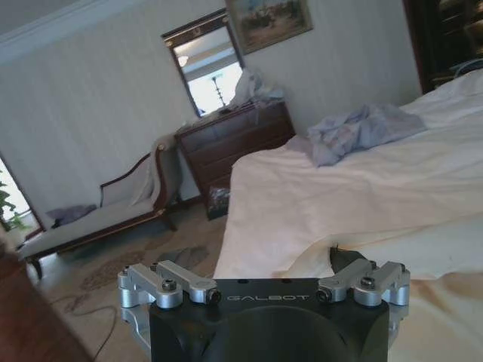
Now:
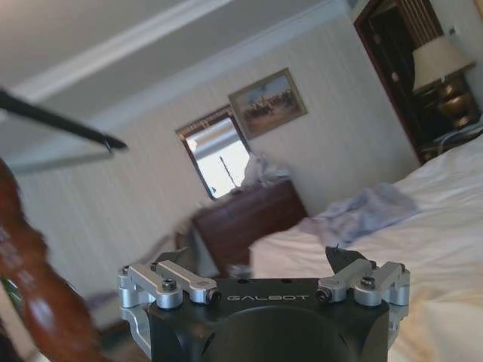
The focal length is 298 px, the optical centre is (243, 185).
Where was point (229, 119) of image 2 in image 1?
[224, 28]
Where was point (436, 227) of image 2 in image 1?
[449, 141]
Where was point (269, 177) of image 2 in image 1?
[262, 98]
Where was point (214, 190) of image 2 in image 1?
[203, 111]
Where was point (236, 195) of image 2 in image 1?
[224, 114]
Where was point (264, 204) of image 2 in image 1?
[254, 126]
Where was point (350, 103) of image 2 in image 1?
[362, 22]
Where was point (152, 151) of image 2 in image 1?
[134, 58]
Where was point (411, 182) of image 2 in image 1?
[419, 105]
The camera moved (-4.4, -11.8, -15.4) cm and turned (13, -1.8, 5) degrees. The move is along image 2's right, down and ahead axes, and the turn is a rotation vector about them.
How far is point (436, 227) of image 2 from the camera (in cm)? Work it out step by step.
In image 1: (449, 141)
Lens distortion: small
With the camera's turn undone = (449, 141) rotated by (-13, 1.8, -5) degrees = (458, 190)
Disparity in y = 190 - 227 = -37 px
Pixels from centre = 190 - 185 = 5 px
Depth = (focal length × move down - pixels from centre × move ahead) / disparity = (298 × (-11.8) - 5 × (-15.4)) / (-37) = (-3516.4 - (-77)) / (-37) = -3439.4 / (-37) = 93.0 cm
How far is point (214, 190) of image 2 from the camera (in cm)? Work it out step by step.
In image 1: (203, 111)
Lens distortion: small
With the camera's turn undone = (203, 111) rotated by (-13, 1.8, -5) degrees = (210, 183)
Disparity in y = 183 - 190 = -7 px, too small to triangulate
Estimated depth ≈ 365.8 cm
